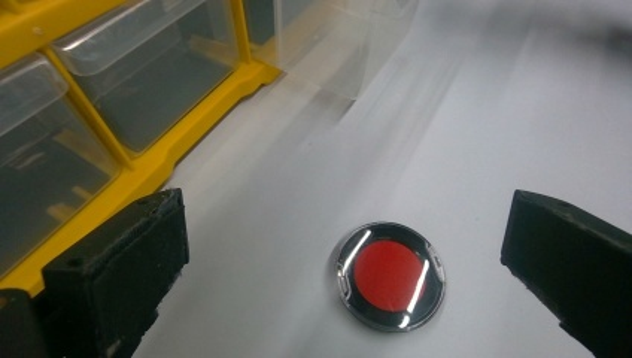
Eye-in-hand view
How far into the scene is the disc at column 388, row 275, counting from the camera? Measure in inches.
About 7 in
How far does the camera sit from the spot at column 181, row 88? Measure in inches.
About 8 in
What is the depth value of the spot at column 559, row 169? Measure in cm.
About 24 cm
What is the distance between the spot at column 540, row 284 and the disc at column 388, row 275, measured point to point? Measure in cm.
About 11 cm
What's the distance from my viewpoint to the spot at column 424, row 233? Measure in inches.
About 8 in
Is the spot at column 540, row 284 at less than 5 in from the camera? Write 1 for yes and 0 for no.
1
